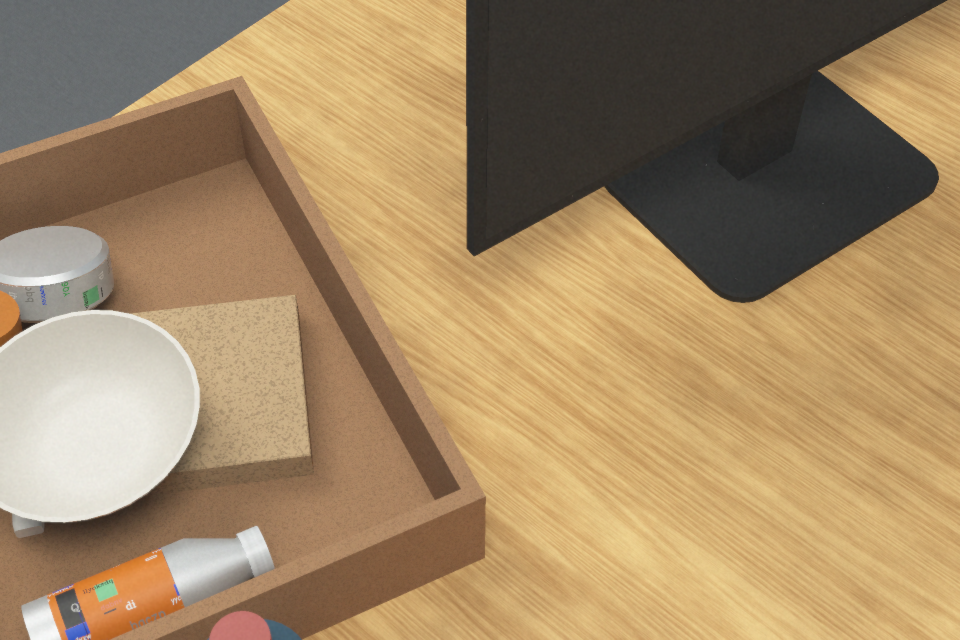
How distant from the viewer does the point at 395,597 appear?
0.85m

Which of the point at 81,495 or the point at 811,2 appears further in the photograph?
the point at 811,2

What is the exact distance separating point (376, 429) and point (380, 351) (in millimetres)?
69

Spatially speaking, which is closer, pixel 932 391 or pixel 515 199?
pixel 515 199

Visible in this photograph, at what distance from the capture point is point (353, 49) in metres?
1.16

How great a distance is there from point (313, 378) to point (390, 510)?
0.12 meters

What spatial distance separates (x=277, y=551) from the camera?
87.1cm

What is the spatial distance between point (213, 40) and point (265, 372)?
1380 millimetres

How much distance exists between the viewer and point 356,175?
1073mm

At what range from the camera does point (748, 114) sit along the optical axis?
1.01 metres

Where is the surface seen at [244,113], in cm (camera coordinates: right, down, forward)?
(-17.2, -15.0, 101.7)

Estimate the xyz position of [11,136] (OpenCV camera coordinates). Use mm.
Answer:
(-691, -271, 2058)

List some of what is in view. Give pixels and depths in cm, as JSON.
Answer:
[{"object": "bowl", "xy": [91, 414], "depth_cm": 89.3}, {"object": "monitor", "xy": [664, 88], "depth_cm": 89.0}]

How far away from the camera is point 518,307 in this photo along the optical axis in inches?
39.14

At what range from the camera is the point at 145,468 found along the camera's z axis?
2.850 ft

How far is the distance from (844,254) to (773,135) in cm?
10.3

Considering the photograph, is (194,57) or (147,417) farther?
(194,57)

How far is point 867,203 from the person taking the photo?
1.04 meters
